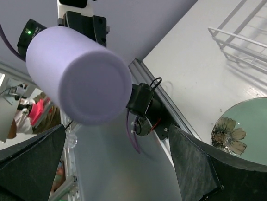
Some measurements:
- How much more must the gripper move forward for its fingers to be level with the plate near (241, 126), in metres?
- 0.147 m
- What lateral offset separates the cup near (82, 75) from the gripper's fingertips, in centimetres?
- Left by 2.4 cm
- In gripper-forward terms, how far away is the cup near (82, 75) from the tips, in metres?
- 0.018 m
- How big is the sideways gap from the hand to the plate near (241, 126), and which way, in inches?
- Right by 10.8 in
